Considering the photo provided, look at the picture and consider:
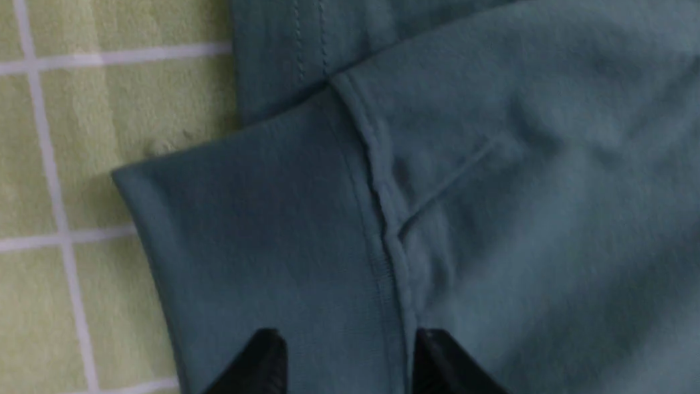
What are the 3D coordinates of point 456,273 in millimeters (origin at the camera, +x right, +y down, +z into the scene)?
(28, 20, 159)

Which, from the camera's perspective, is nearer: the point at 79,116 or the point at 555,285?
the point at 79,116

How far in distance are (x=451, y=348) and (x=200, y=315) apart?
0.229 ft

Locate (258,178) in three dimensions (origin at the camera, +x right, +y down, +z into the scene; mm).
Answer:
(-22, -4, 147)

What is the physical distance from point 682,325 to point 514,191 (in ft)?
0.210

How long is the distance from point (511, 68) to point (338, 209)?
0.186ft

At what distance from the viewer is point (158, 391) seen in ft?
0.492

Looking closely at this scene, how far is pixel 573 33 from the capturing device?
0.519ft

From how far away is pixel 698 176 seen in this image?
168mm

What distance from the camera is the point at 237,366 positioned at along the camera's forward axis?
9.6 centimetres

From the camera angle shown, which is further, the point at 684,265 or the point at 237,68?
the point at 684,265

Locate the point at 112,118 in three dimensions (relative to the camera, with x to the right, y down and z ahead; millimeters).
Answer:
(-56, -18, 142)

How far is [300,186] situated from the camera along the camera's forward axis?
0.490 ft

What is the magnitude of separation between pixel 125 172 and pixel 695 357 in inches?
6.40

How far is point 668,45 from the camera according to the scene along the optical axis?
16.3 centimetres

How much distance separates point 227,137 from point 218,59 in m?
0.019

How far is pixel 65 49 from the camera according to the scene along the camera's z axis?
0.139 m

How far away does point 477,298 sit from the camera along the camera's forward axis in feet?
0.526

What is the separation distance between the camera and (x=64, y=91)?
0.458 feet

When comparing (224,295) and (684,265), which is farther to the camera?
(684,265)
